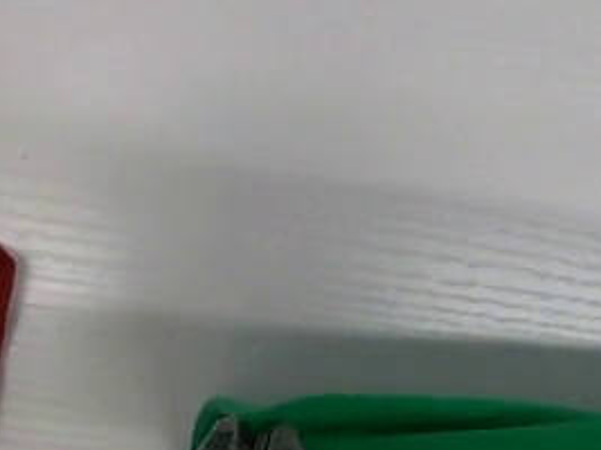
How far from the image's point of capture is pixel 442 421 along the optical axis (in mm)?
247

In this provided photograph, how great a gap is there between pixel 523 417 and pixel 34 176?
0.511 feet

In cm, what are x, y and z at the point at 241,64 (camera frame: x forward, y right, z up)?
(25.5, -1.7, 4.4)

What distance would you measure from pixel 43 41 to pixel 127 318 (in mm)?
79

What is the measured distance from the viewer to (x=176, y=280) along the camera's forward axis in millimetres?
251

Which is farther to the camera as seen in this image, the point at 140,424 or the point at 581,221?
the point at 581,221

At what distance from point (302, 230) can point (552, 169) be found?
0.078 metres

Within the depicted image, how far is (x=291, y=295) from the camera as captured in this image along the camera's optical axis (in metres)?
0.256

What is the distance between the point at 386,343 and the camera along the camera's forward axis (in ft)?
0.851

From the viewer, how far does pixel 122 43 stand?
0.820 ft

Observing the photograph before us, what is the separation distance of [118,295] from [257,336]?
41 millimetres

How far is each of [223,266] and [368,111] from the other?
6.1 centimetres

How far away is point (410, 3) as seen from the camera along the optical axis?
0.262m

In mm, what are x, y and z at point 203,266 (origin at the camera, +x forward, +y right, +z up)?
(252, -28, -12)

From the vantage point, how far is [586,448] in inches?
9.46

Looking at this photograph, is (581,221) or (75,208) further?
(581,221)

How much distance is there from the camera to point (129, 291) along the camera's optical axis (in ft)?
0.817

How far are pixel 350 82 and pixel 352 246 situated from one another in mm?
47

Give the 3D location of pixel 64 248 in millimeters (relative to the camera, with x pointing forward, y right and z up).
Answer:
(247, -66, -7)

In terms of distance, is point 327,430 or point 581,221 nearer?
point 327,430

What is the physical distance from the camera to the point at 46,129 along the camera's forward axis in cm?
24.6
